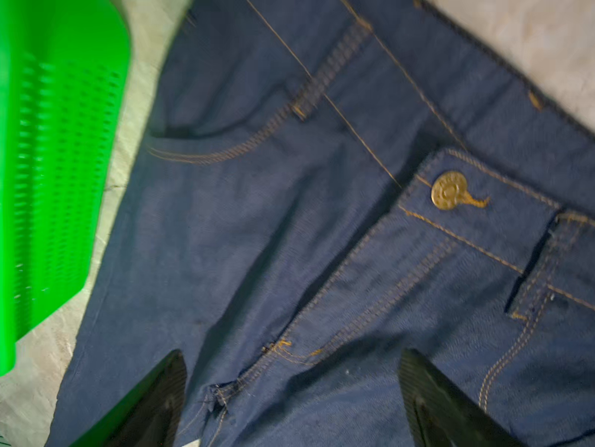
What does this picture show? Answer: A pair of dark blue jeans lies on a pale surface beside a bright green perforated plastic container, with two dark gripper fingers at the bottom edge.
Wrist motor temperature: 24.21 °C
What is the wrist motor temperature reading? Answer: 24.21 °C
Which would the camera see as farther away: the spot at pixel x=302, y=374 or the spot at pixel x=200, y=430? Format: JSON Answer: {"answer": "spot at pixel x=200, y=430"}
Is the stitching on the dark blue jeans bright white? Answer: No, it's orange-brown.
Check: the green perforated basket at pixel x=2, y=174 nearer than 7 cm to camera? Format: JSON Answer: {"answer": false}
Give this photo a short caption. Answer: Gripper above dark blue jeans
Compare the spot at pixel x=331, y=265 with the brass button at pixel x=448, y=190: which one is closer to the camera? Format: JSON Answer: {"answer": "brass button at pixel x=448, y=190"}
